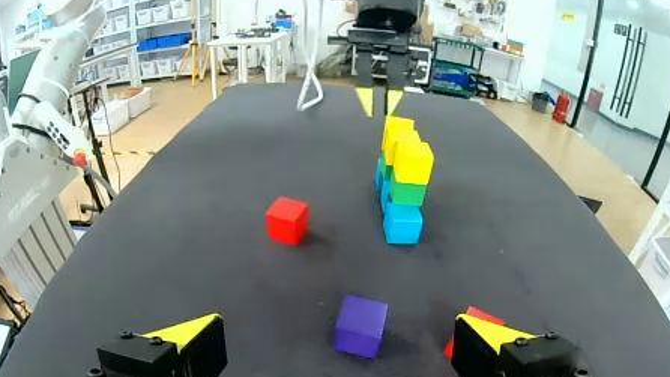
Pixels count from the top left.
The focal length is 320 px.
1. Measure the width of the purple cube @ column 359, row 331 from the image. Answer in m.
0.029
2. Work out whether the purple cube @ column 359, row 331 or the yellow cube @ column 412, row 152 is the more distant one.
yellow cube
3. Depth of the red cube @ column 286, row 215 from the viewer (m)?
0.280
